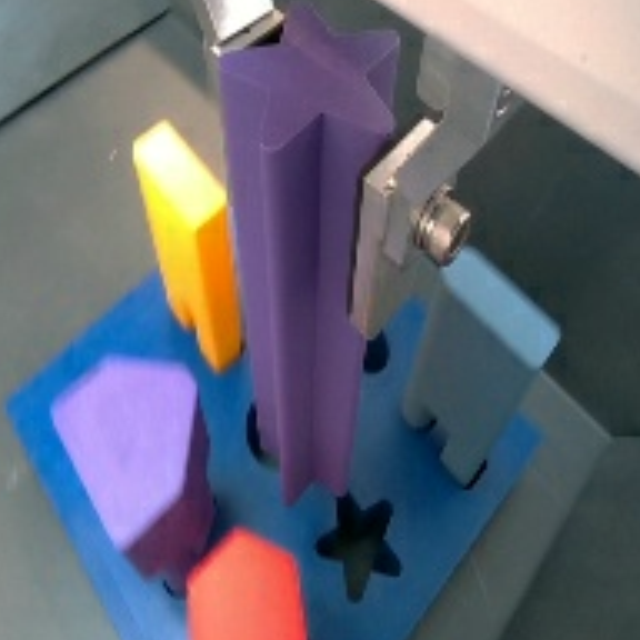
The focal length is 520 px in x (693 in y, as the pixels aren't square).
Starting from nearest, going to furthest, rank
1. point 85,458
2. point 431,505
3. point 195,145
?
point 85,458 → point 431,505 → point 195,145

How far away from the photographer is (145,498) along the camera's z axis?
0.180 metres

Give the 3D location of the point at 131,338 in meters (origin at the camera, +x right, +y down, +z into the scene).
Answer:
(-0.120, 0.009, 0.324)

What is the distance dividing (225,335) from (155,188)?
0.078 m

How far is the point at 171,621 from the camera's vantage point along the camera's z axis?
0.257 meters

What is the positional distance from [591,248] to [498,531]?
14.5 centimetres

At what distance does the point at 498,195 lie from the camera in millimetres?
363

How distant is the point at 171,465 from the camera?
0.609 ft

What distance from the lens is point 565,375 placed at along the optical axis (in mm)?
375

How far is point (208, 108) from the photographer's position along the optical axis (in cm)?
48.8

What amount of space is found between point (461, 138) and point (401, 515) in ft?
0.684

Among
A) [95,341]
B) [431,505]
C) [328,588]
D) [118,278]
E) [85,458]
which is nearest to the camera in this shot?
[85,458]

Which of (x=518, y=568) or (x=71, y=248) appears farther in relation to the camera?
(x=71, y=248)

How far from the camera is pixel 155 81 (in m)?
0.501

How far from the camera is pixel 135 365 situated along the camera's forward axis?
202 mm

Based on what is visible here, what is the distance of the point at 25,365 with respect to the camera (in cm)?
36.7

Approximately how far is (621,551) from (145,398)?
10.54 inches

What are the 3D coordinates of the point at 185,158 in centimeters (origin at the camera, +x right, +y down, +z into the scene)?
(-6.6, -5.9, 25.0)

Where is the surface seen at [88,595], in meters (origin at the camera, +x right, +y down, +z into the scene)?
(-0.141, 0.126, 0.305)

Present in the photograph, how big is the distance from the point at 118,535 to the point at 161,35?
461 mm

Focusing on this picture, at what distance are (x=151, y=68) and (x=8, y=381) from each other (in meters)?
0.272

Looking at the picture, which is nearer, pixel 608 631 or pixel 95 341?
pixel 608 631

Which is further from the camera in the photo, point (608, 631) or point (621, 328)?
point (621, 328)
